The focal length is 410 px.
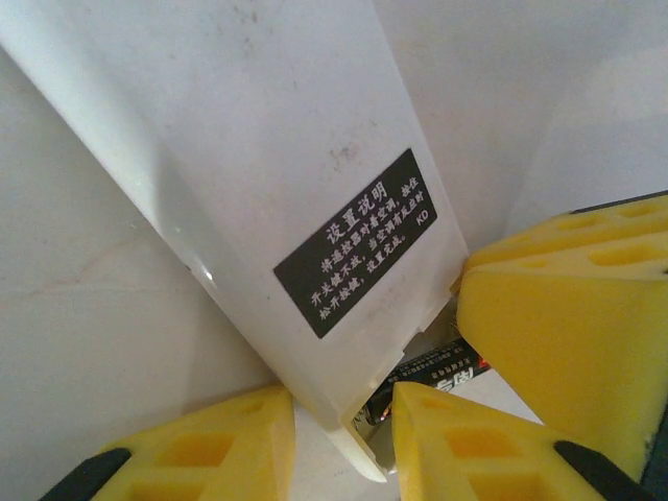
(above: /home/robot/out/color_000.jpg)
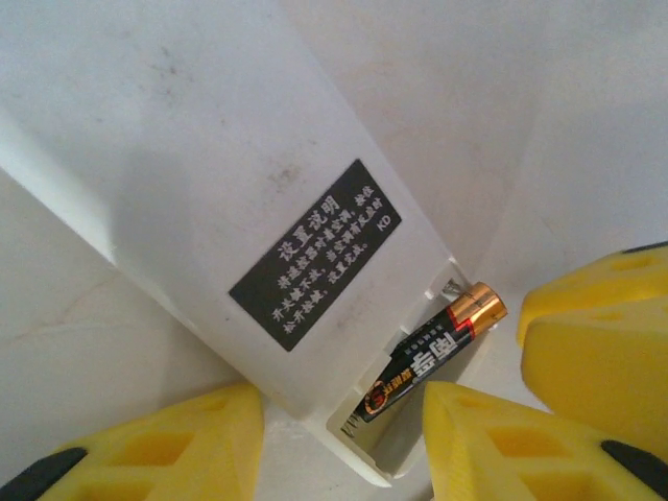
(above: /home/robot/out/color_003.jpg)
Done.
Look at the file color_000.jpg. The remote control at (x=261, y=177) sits 56 millimeters from the gripper's fingertips.
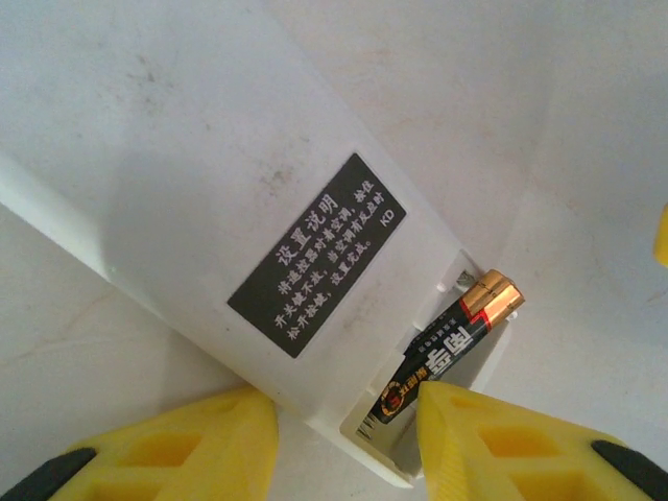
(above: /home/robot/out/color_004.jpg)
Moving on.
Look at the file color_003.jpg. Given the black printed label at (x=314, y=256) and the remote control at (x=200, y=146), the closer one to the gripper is the black printed label.
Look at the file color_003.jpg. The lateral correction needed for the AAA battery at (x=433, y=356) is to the right.
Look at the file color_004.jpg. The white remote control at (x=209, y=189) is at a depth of 67 millimeters.
